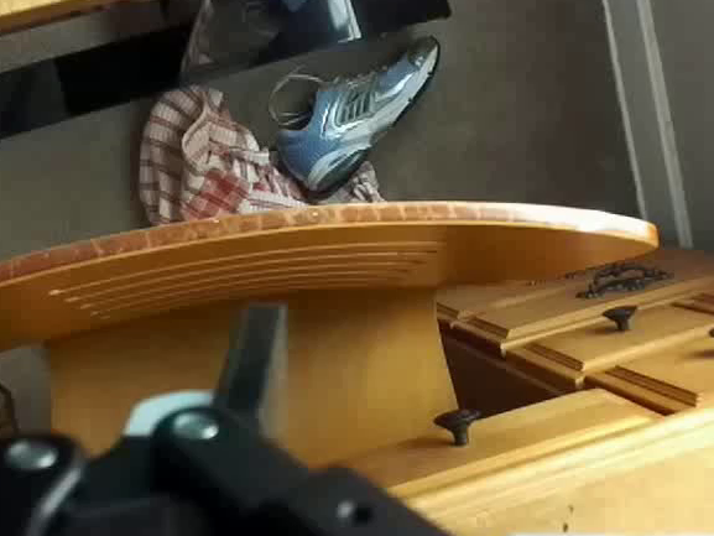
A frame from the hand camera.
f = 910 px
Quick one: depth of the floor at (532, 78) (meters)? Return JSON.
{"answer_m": 1.34}
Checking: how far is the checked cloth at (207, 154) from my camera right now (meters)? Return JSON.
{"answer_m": 1.15}
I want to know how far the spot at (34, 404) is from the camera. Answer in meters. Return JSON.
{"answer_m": 1.17}
